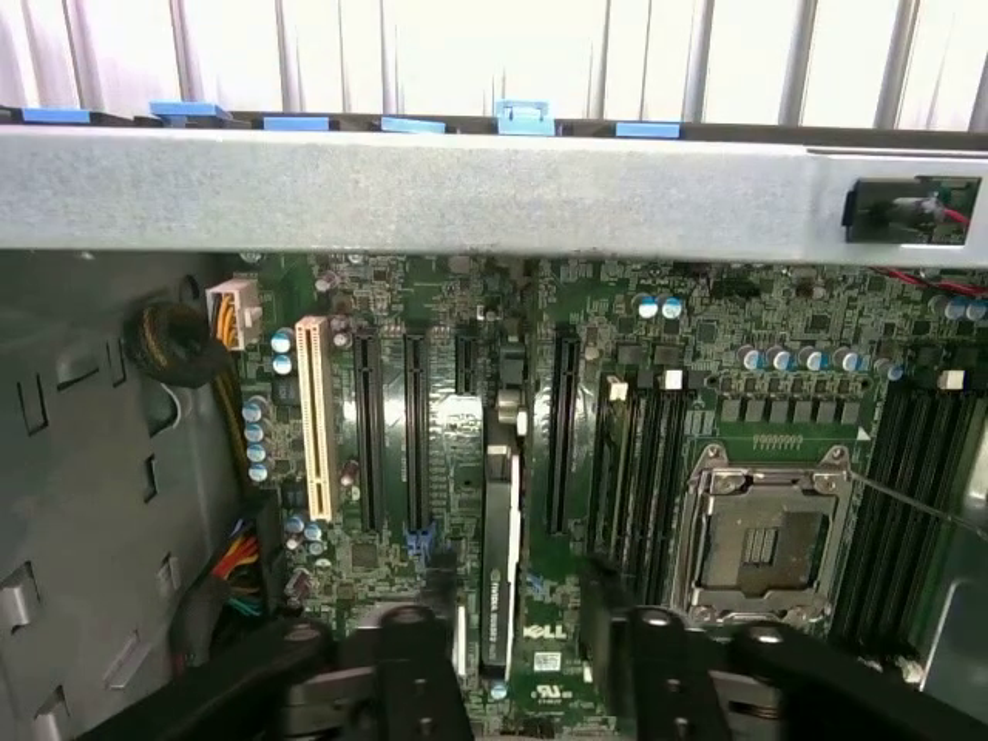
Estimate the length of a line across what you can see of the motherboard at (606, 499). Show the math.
Real span ~ 28.8 cm
Edge pixels: (267, 488), (907, 509)
Span in the image = sqrt((907 - 267)**2 + (509 - 488)**2) = 640 px
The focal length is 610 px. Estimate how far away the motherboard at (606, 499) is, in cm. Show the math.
Distance from the camera = focal length * real span / span in the image = 610 * 28.8 / 640 = 27.4 cm
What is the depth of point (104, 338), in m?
0.175
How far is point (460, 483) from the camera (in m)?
0.269
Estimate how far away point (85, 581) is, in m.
0.169
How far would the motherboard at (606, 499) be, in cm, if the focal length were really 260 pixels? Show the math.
Distance from the camera = focal length * real span / span in the image = 260 * 28.8 / 640 = 11.7 cm
